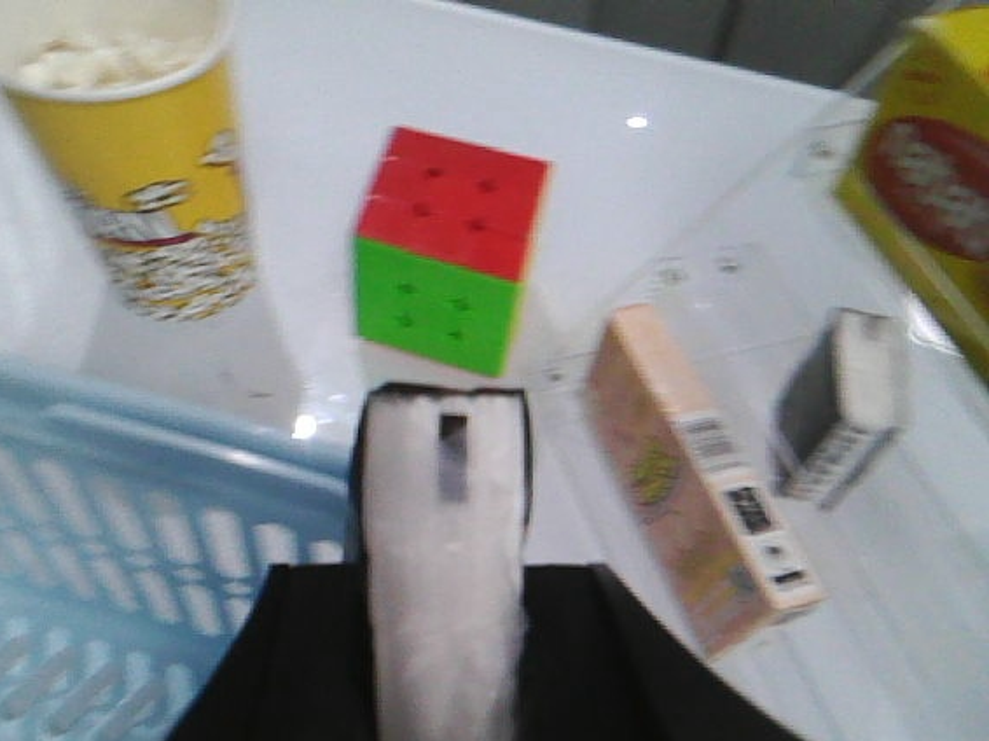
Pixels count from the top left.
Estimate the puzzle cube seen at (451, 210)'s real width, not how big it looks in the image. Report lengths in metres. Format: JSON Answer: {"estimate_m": 0.085}
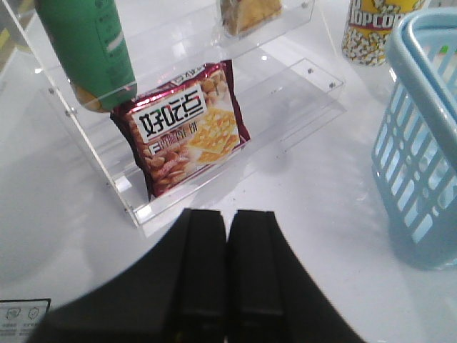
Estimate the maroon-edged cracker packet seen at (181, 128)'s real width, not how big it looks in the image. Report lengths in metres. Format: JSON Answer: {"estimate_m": 0.135}
